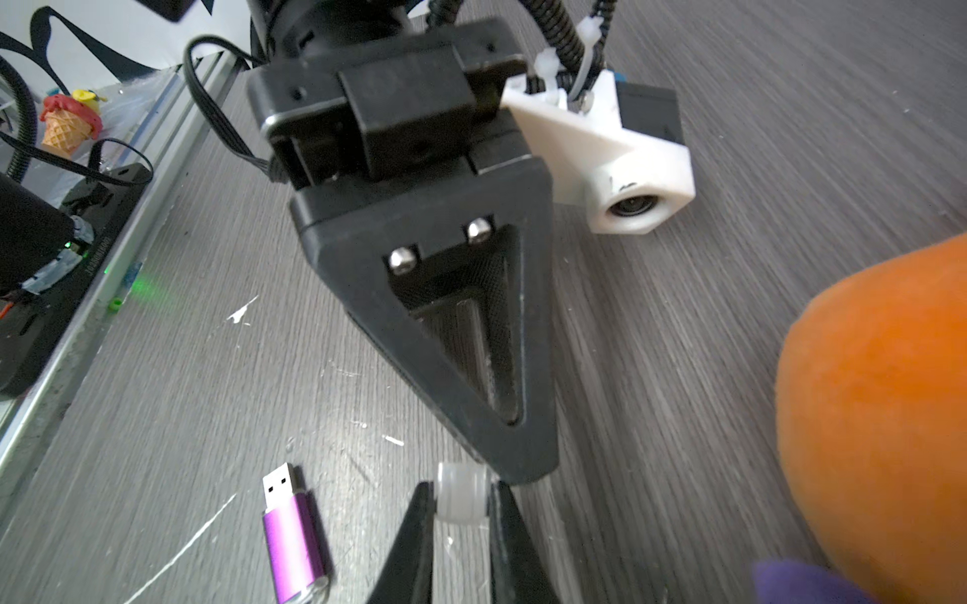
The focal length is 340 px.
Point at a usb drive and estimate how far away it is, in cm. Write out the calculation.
Position in the image: (300, 580)
Endpoints: (266, 539), (314, 530)
Size in pixels = sqrt((314 - 266)**2 + (539 - 530)**2) = 49 px
Actual size ~ 1.8 cm
Distance from the camera = focal length * actual size / size in pixels = 340 * 1.8 / 49 = 12.5 cm
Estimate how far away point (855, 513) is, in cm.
6.6
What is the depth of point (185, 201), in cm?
28.2
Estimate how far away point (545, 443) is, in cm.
9.1
